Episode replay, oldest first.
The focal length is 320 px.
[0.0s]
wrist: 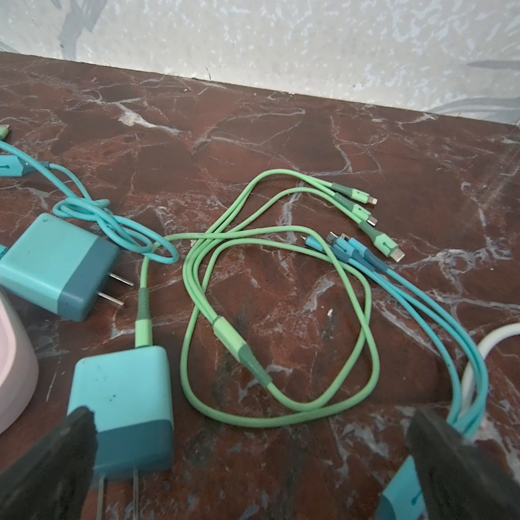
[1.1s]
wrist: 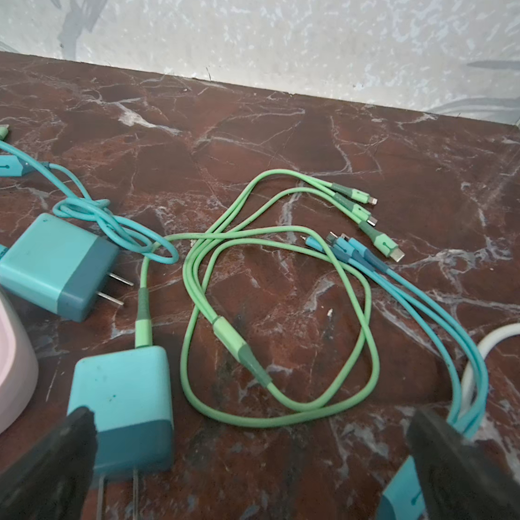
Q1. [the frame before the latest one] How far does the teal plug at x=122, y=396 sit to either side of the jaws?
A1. left 52 mm

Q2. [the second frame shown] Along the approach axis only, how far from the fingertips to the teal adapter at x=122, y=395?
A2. ~31 mm

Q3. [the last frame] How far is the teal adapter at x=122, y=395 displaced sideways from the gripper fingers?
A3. left 52 mm

